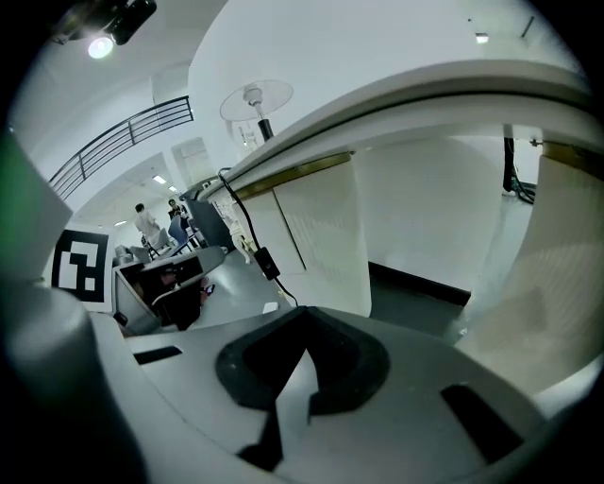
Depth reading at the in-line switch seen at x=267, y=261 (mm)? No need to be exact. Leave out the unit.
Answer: 247
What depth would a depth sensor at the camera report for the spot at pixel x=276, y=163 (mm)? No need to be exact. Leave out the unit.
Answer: 147
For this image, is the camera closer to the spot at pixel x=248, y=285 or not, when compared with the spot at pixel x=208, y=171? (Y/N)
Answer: Y
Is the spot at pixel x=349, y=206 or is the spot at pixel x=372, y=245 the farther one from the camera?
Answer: spot at pixel x=372, y=245
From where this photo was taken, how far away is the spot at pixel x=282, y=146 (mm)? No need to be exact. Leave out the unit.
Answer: 118
